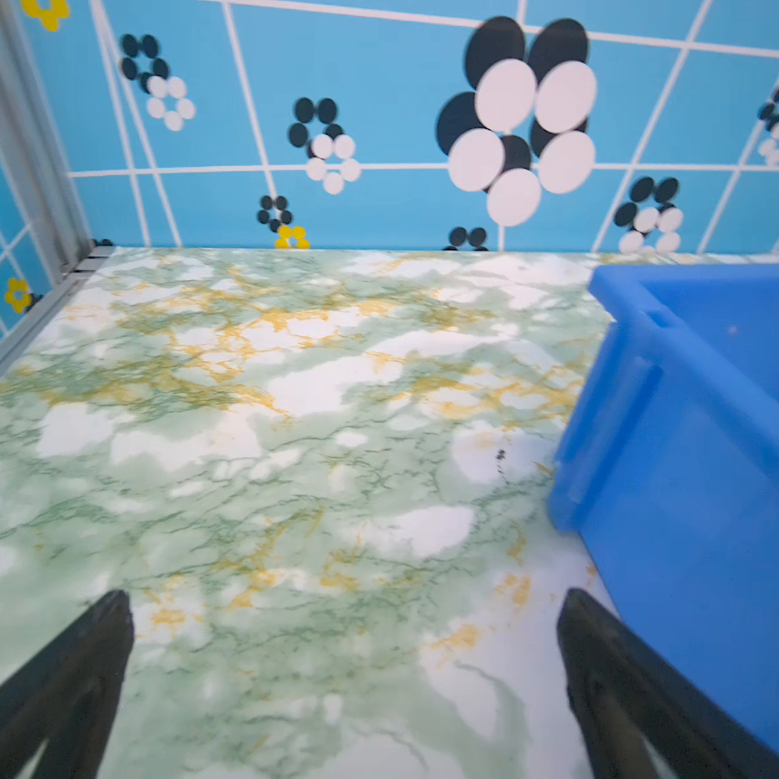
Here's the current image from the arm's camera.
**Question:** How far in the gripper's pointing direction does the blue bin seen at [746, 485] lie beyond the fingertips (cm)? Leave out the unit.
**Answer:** 2.9

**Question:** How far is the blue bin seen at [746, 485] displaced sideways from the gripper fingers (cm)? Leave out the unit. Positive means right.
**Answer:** 11.1

